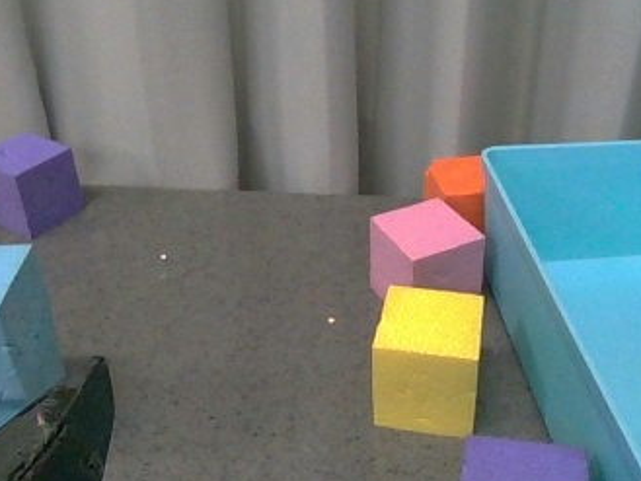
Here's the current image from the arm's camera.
Seen from the camera, pixel (527, 53) lies at a depth of 68.4 cm.
Ranking pixel (275, 466) and pixel (265, 265) by depth, the farther comes out as pixel (265, 265).
Of pixel (182, 273) and pixel (115, 187), the one in front from the camera's view is pixel (182, 273).
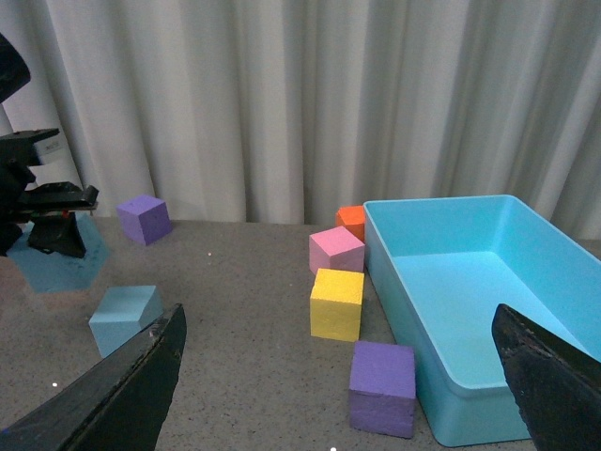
Seen from the camera, pixel (115, 34) lies at a depth of 55.6 cm.
Ranking pixel (11, 282) and the resting block @ (126, 318) by depth, the farther comes out as pixel (11, 282).
Of the held block @ (58, 263) and the turquoise bin @ (470, 301), the one in front from the camera's view is the held block.
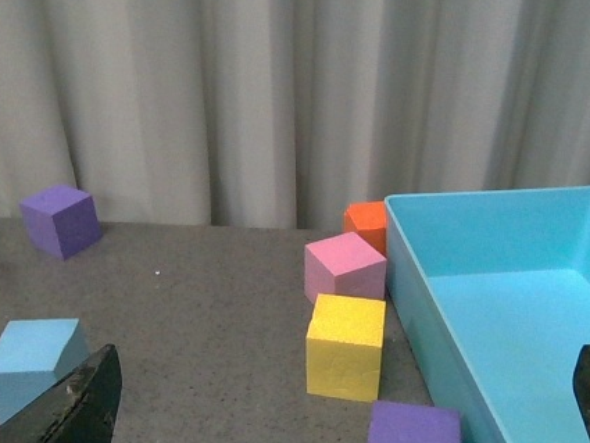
Seen from the camera, the turquoise bin @ (514, 313) lies at a depth of 54.4 cm.
Ranking pixel (344, 389) and pixel (456, 150) by depth, the farther comes out as pixel (456, 150).
Of pixel (549, 339) and pixel (103, 138), the one in front from the camera's view is pixel (549, 339).
